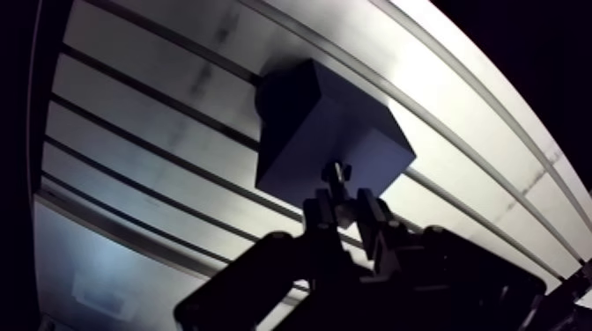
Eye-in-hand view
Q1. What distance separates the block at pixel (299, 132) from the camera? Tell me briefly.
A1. About 7.4 in.

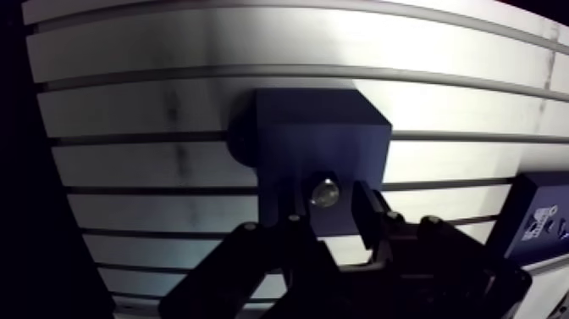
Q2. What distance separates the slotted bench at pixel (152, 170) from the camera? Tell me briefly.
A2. About 10.1 in.

